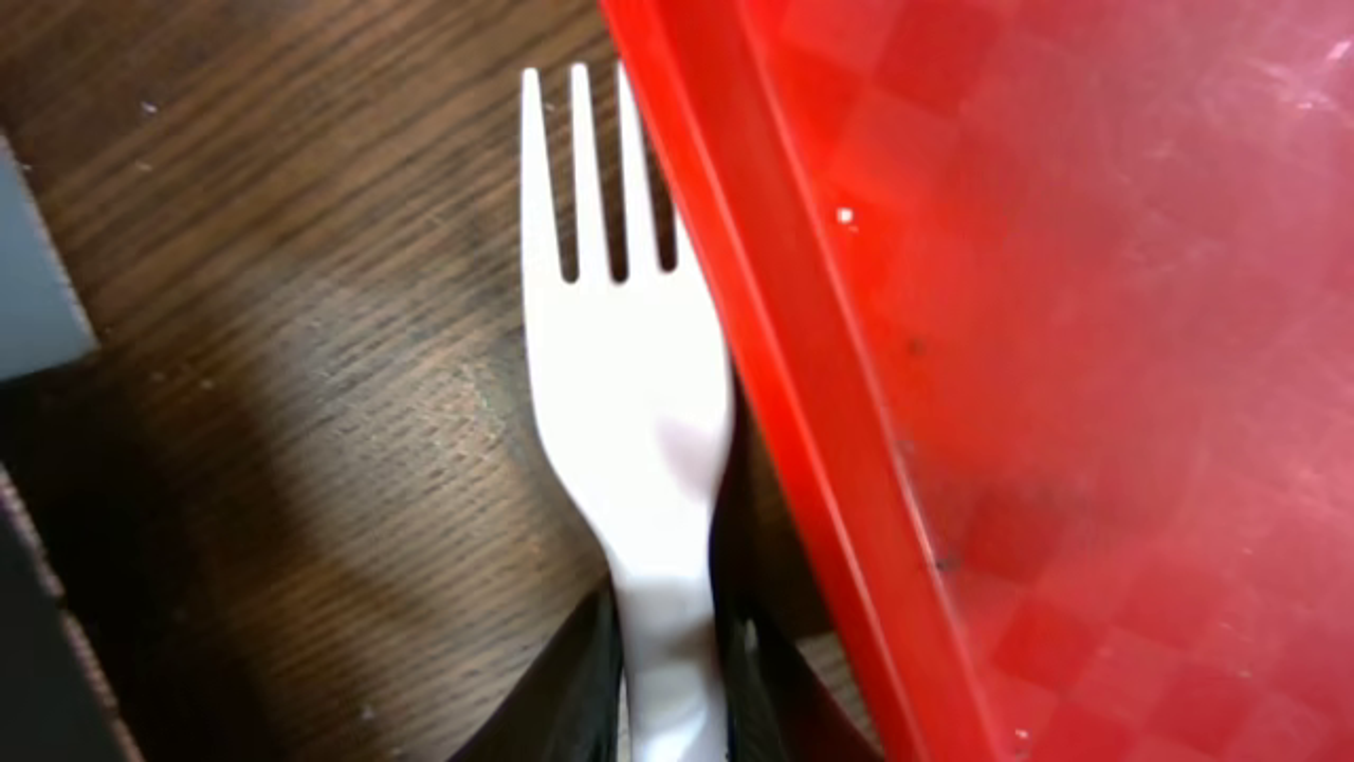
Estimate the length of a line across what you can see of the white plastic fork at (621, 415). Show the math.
Physical size ≈ 2.4 cm
Endpoints: (536, 425), (731, 403)
Size in pixels = sqrt((731 - 536)^2 + (425 - 403)^2) = 196 px
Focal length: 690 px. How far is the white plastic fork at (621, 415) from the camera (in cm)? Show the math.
Depth = focal length * physical size / size in pixels = 690 * 2.4 / 196 = 8.4 cm
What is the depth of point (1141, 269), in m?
0.088
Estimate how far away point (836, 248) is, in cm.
8.7
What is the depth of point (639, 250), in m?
0.084
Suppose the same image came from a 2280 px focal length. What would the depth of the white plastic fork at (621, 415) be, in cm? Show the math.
Depth = focal length * physical size / size in pixels = 2280 * 2.4 / 196 = 27.9 cm
